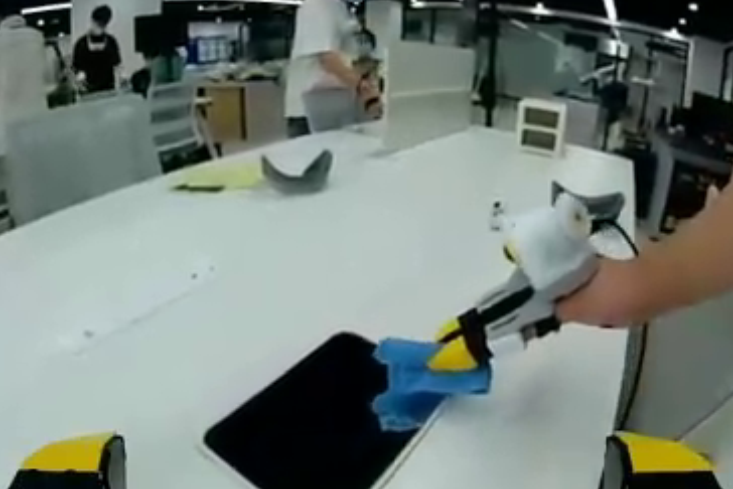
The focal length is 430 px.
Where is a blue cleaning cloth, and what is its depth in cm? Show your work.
Pixel: (417, 389)
Edge pixels: (390, 384), (489, 388)
Size in the image = sqrt((489 - 390)^2 + (388 - 384)^2) = 99 px
Physical size ≈ 9.7 cm
Distance from the camera = focal length * physical size / size in the image = 430 * 9.7 / 99 = 42.1 cm
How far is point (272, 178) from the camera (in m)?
0.991
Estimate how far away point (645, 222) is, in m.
2.998
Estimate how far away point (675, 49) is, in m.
4.555
